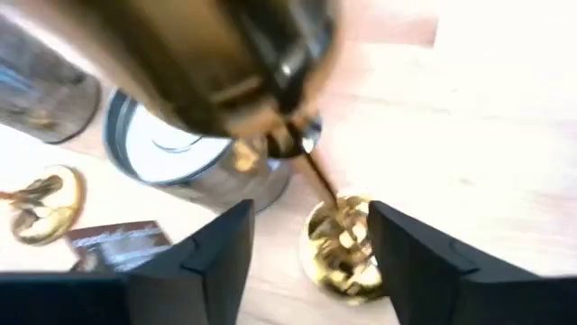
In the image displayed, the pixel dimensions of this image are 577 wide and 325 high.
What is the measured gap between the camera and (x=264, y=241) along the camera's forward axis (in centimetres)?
19.4

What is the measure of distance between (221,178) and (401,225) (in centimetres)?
8.4

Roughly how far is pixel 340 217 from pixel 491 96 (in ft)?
0.418

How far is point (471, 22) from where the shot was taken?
21.0 centimetres

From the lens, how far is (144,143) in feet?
0.449

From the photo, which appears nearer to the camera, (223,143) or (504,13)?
(223,143)

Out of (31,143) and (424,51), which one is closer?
(424,51)

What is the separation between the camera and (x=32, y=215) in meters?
0.231

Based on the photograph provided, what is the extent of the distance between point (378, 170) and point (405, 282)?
0.391ft

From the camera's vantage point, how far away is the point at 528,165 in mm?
173

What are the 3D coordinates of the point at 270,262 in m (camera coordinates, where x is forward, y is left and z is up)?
(0.188, 0.010, -0.065)

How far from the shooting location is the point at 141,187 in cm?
22.9

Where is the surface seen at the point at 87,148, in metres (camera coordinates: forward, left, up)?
(0.254, 0.174, 0.011)

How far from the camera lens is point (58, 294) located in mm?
34

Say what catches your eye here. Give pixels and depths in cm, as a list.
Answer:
- brass-gold holder (347, 248): 18.0 cm

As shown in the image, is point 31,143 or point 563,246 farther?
point 31,143

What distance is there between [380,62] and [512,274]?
18.8cm

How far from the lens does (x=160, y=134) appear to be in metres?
0.137
